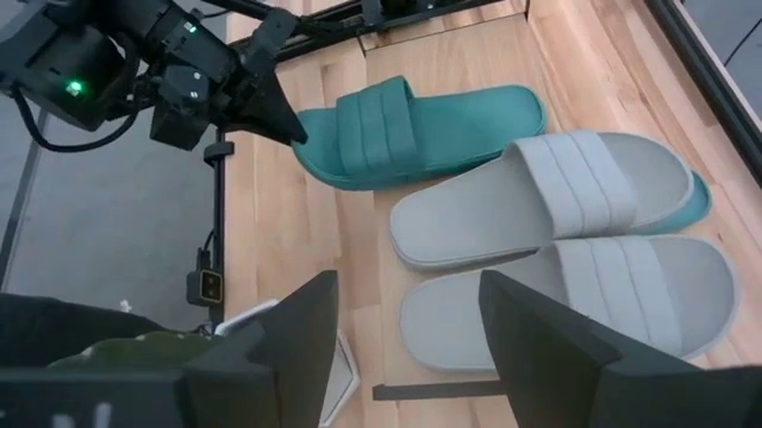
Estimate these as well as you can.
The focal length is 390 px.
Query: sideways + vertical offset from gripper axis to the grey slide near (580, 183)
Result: 15.2 cm to the right, 2.8 cm down
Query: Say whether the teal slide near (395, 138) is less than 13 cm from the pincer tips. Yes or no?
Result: no
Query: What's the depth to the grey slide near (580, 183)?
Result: 30.9 cm
